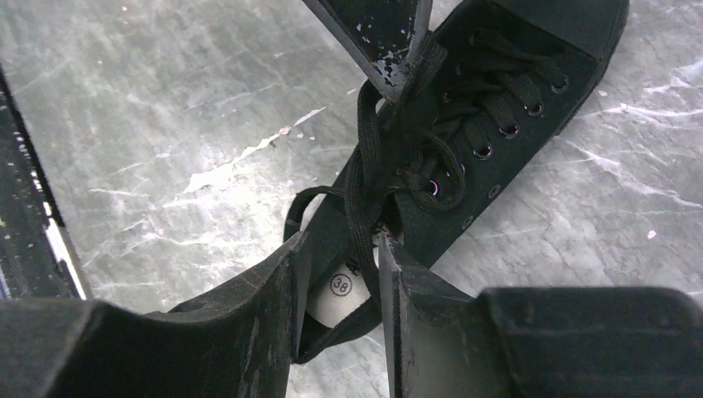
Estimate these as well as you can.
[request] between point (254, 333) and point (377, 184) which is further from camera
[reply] point (377, 184)
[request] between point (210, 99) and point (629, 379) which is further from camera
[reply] point (210, 99)
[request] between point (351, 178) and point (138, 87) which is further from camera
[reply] point (138, 87)
